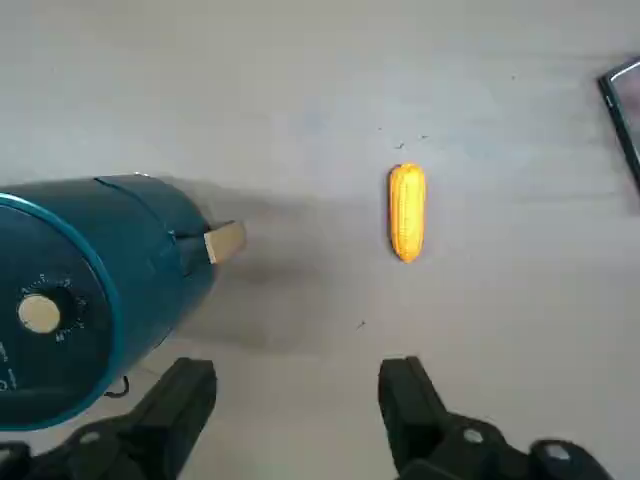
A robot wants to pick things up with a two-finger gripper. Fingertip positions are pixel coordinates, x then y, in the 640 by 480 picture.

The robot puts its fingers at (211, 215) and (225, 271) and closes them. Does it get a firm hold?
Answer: Yes

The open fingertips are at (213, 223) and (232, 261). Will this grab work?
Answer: Yes

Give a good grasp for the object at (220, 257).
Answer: [[212, 214], [226, 272]]

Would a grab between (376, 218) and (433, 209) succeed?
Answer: Yes

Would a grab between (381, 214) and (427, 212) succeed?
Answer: Yes

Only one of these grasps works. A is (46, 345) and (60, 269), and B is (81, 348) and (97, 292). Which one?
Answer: A

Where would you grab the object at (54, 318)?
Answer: [[28, 278], [74, 340]]

